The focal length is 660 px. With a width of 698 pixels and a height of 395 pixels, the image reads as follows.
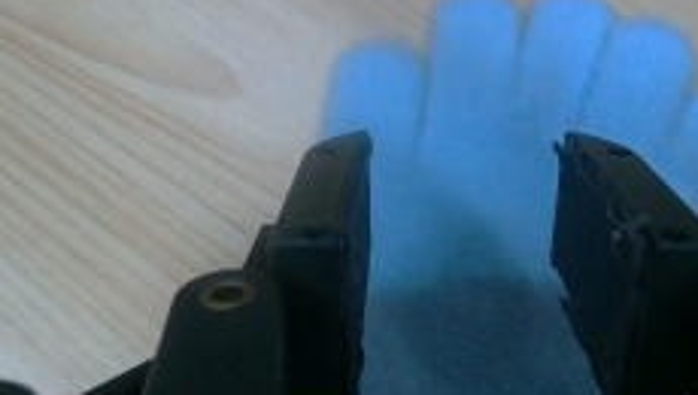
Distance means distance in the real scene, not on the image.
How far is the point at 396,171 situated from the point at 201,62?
0.178ft

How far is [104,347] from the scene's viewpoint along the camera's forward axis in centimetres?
13.2

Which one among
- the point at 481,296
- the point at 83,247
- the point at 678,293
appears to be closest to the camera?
the point at 678,293

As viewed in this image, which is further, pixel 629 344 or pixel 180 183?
pixel 180 183

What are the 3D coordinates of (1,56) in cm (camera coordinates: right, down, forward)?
(-7.9, -3.3, 15.6)

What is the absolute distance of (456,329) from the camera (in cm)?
11.6

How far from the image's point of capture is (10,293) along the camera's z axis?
13.6 cm

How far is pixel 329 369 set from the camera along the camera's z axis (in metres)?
0.079

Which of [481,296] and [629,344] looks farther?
[481,296]

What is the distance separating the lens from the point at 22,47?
157 millimetres

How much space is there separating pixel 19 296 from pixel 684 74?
144 millimetres

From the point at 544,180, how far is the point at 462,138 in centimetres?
1.9

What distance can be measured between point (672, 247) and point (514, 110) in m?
0.071

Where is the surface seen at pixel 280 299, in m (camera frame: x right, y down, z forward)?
(-0.007, 0.011, 0.072)

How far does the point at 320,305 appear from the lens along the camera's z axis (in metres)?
0.077

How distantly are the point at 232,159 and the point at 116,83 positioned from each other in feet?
0.110

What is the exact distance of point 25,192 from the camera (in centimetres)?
14.4

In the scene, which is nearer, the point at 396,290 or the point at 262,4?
the point at 396,290

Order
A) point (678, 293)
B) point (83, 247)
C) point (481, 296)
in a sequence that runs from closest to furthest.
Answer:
point (678, 293) → point (481, 296) → point (83, 247)

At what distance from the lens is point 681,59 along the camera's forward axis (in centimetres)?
13.7

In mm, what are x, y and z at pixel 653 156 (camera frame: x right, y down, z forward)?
(62, -8, 130)

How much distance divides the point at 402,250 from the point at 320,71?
51mm

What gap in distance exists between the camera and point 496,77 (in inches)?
5.49
